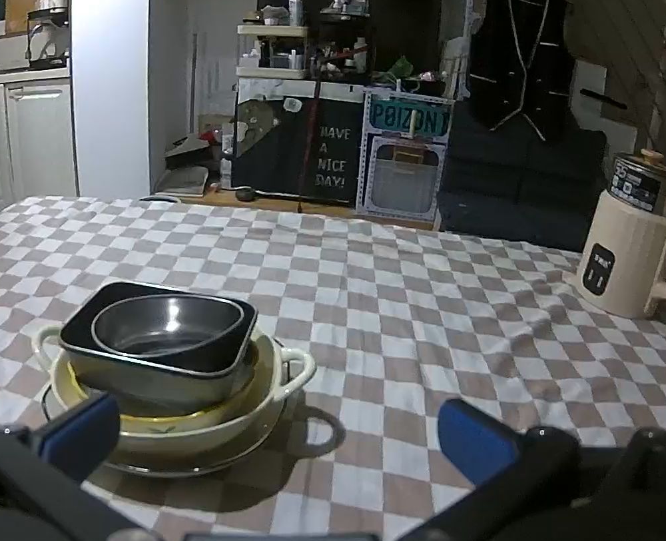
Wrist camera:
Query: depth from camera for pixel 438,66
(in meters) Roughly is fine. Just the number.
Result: 2.38
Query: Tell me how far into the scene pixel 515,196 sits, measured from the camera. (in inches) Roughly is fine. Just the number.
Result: 85
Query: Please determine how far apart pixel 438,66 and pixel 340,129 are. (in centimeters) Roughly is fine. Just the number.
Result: 66
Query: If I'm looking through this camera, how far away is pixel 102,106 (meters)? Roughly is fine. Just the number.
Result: 2.22
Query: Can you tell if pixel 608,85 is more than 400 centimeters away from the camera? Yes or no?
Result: no
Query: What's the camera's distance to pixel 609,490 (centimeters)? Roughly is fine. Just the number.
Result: 7
